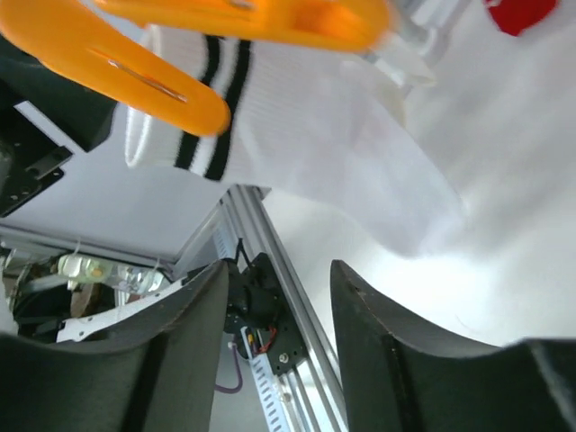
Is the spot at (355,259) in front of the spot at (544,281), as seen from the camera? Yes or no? No.
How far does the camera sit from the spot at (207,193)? About 30.1 inches.
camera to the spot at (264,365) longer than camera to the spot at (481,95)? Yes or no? Yes.
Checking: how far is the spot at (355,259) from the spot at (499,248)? About 7.1 inches.
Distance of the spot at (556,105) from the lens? About 14.0 inches.
